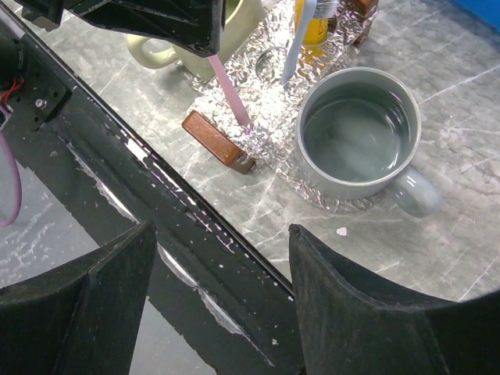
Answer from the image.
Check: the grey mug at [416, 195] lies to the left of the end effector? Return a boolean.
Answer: false
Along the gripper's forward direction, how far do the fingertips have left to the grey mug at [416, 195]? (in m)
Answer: 0.074 meters.
